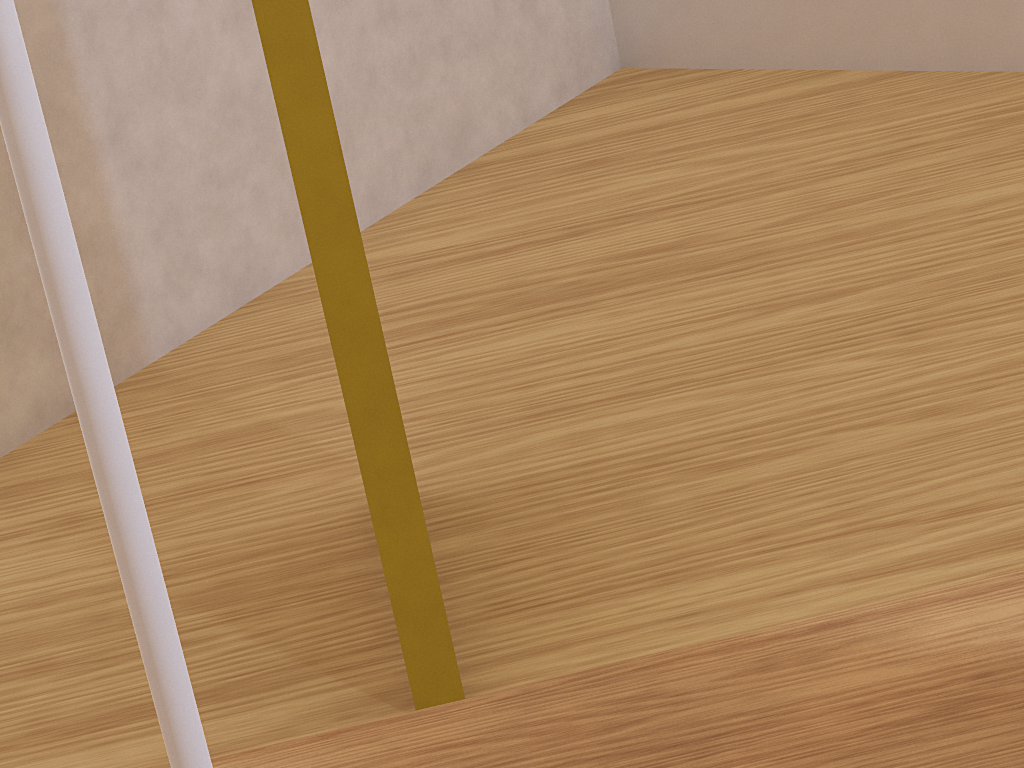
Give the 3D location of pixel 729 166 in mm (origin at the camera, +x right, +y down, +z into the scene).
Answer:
(291, -291, 4281)

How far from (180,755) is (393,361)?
123.45 inches

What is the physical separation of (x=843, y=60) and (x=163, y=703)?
3.936m

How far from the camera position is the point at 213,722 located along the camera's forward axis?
10.009ft

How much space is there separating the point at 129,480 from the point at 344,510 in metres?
2.772

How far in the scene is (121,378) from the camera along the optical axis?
396.6 cm

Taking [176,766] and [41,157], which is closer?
[41,157]

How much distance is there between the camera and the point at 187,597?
131.08 inches

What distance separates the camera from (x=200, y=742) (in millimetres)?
718

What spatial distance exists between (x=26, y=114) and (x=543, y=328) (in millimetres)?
3196

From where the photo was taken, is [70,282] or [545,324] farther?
[545,324]

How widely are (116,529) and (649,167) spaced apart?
3671mm

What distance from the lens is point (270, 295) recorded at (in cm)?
415.9

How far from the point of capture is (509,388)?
12.125 feet

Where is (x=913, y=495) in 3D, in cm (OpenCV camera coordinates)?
(40.3, 11.2, 321.6)

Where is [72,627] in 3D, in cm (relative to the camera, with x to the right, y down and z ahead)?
(-45.5, 25.2, 331.6)

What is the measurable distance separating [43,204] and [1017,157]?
351.2cm

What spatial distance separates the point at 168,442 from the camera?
12.293 ft

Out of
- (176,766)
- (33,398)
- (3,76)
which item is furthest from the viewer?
(33,398)

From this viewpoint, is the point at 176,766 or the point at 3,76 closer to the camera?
the point at 3,76

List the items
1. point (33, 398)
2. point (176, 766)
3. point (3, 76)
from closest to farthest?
point (3, 76), point (176, 766), point (33, 398)

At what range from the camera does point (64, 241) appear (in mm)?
672

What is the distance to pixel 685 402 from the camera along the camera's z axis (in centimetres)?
355.5
